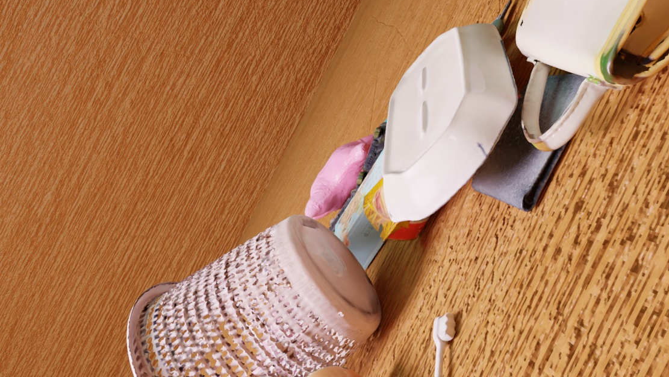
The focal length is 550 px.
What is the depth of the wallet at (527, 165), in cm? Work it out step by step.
Edge pixels: (567, 73), (500, 201)
Actual span ≈ 12.1 cm
Span in pixels = √((567 − 500)² + (201 − 73)²) = 144 px
Depth = focal length × actual span / span in pixels = 550 × 12.1 / 144 = 46.2 cm
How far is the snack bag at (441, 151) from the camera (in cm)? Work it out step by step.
Edge pixels: (498, 44), (382, 237)
Actual span ≈ 23.2 cm
Span in pixels = √((498 − 382)² + (237 − 44)²) = 225 px
Depth = focal length × actual span / span in pixels = 550 × 23.2 / 225 = 56.7 cm
